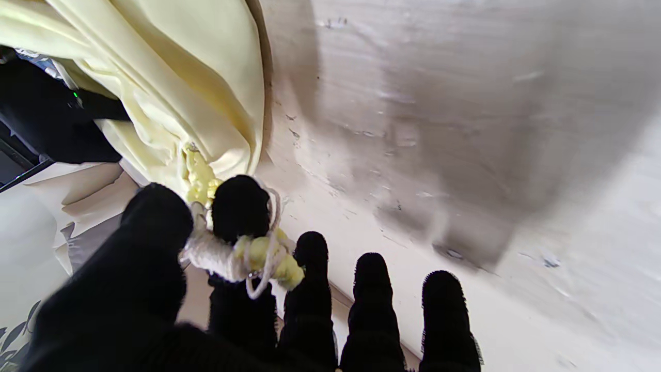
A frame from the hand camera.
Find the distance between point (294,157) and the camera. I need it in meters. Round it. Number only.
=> 0.22
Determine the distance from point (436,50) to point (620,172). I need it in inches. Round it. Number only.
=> 2
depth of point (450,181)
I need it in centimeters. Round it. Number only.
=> 11
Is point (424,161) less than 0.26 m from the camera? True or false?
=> True
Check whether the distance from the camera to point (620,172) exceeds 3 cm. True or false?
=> True
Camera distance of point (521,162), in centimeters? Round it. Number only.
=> 8
